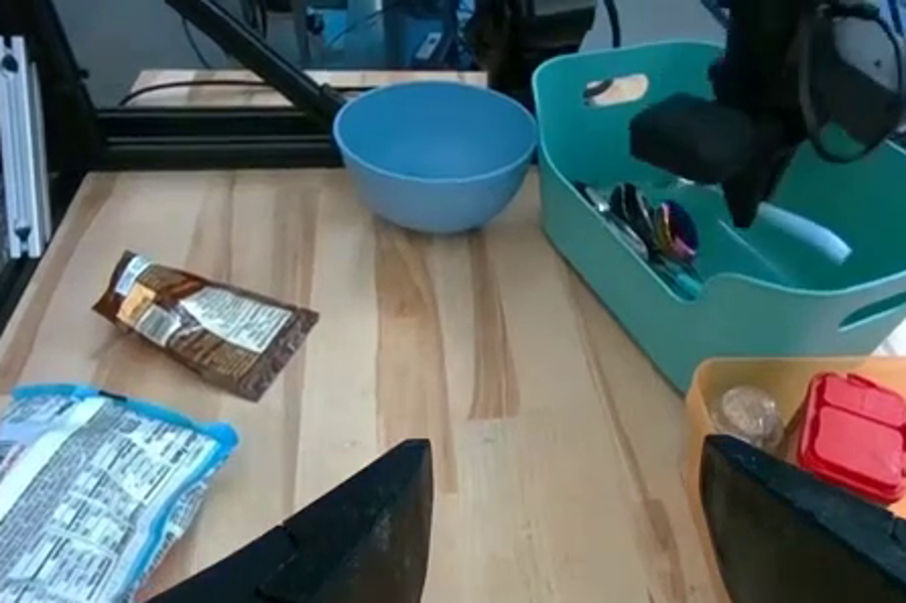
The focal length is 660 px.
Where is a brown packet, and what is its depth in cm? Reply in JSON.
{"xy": [198, 315], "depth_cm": 41.6}
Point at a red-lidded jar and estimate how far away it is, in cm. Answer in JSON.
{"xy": [854, 439], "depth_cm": 29.9}
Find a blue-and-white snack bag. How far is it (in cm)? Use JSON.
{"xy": [55, 498], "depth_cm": 27.9}
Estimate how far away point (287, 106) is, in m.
0.595
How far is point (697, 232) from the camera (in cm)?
54.0
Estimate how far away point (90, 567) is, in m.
0.273
